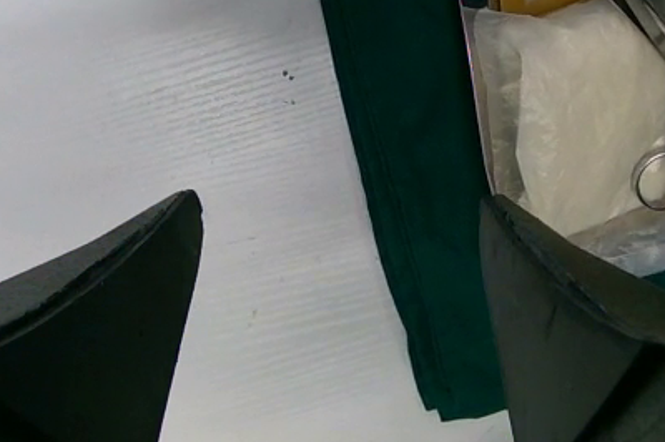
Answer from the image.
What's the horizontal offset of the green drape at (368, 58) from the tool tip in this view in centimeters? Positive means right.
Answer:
0.5
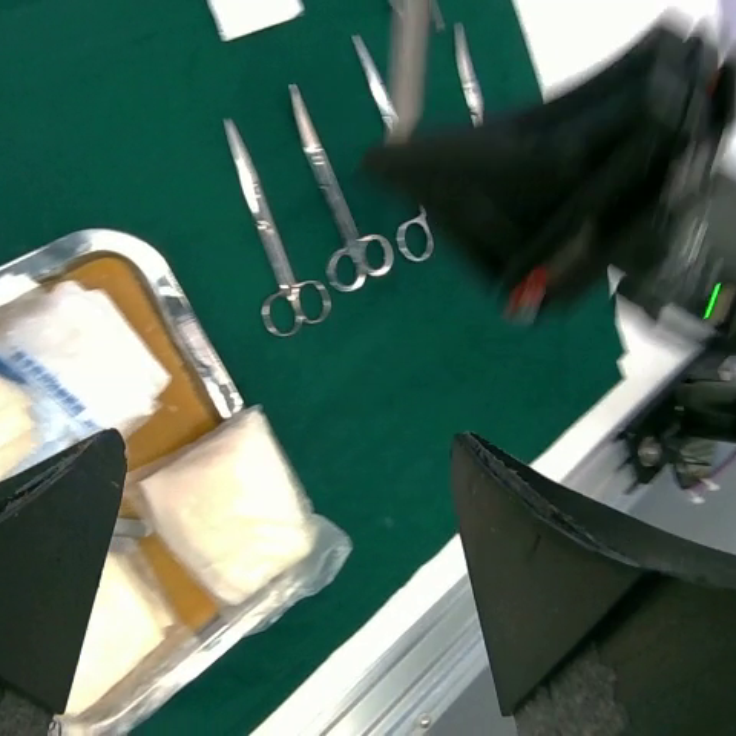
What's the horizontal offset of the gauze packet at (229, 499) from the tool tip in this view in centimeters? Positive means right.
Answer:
-4.3
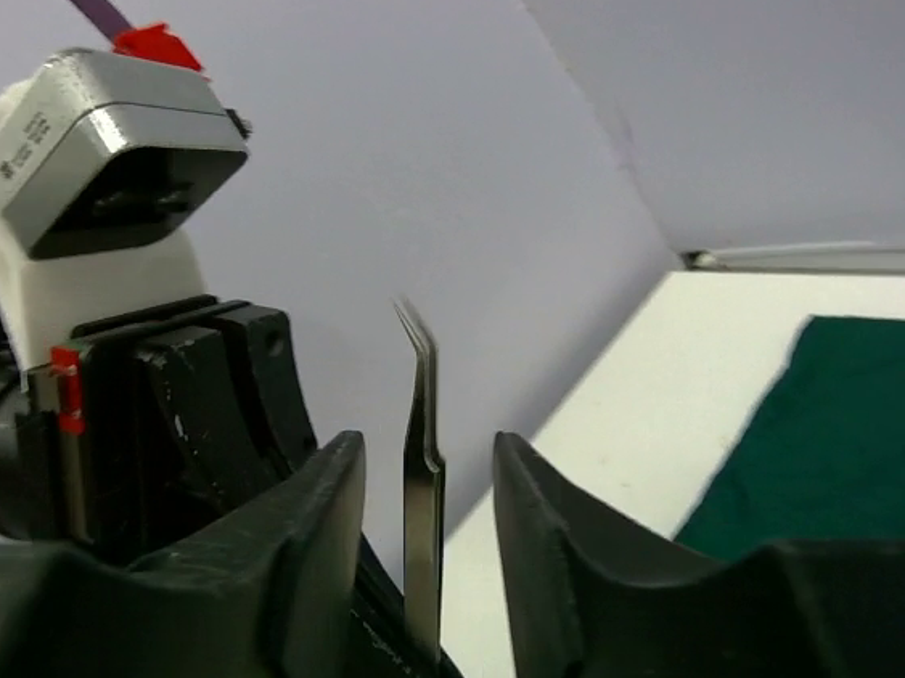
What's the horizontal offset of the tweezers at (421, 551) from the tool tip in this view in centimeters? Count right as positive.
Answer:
0.1
